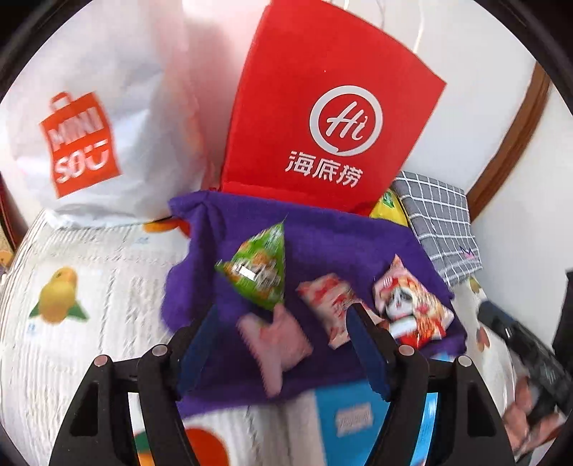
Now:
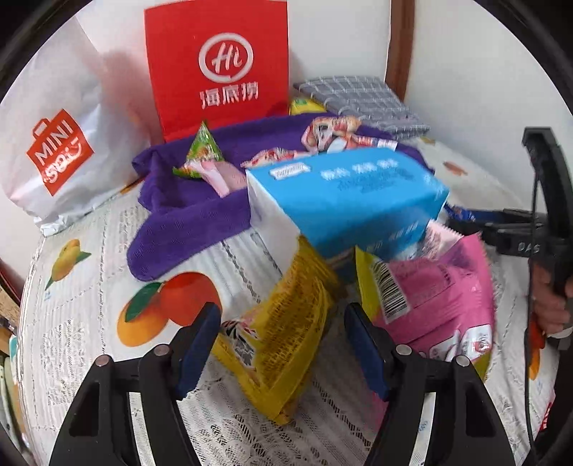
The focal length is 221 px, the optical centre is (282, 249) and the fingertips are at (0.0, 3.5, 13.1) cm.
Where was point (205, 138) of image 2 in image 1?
[274, 247]
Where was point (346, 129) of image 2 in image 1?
[426, 313]
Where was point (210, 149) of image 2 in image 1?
[274, 266]
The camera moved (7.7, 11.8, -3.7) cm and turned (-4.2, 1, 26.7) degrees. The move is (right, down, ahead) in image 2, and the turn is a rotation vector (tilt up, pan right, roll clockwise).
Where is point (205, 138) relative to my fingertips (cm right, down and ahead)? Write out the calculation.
In image 1: (274, 247)
Lens distortion: too large to triangulate
Depth by eye ≈ 22.2 cm
Right of the camera ≈ -9.0 cm
Down from the camera ≈ -12.9 cm
From the fingertips = (right, down, depth) - fingertips = (-9.0, -12.9, 22.2) - (0.0, 3.5, 13.1) = (-9.0, -16.4, 9.1) cm
Would the fingertips close on that exact spot? no
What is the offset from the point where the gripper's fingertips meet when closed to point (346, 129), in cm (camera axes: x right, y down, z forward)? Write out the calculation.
In image 1: (426, 313)
Lens distortion: too large to triangulate
Depth by eye ≈ 22.0 cm
Right of the camera ≈ 7.4 cm
Down from the camera ≈ -13.8 cm
From the fingertips = (right, down, depth) - fingertips = (7.4, -13.8, 22.0) - (0.0, 3.5, 13.1) = (7.4, -17.3, 8.9) cm
Would the fingertips close on that exact spot? no
